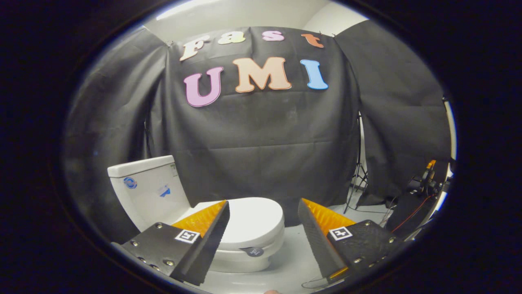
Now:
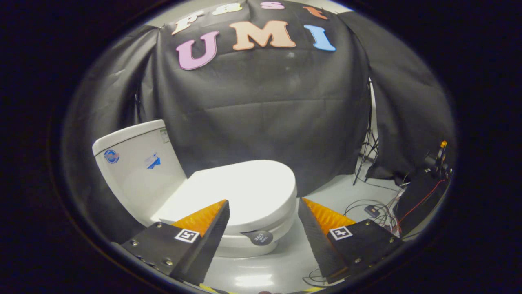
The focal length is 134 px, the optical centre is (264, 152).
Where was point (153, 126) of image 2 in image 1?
[165, 161]
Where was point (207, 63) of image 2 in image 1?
[212, 103]
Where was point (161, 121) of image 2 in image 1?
[171, 156]
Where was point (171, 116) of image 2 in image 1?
[178, 150]
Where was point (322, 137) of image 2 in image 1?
[313, 175]
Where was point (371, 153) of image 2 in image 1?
[362, 183]
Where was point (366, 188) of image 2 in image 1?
[356, 214]
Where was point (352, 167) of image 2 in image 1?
[343, 197]
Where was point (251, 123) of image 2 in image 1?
[249, 164]
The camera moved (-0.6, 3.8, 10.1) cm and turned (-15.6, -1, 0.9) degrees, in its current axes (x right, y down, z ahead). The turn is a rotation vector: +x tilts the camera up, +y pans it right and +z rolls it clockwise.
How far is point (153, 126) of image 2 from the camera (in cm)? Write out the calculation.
Same point in image 1: (165, 161)
Lens distortion: too large to triangulate
Depth by eye ≈ 37.9 cm
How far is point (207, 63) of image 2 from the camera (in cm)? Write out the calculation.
Same point in image 1: (212, 103)
Lens distortion: too large to triangulate
Depth by eye ≈ 56.1 cm
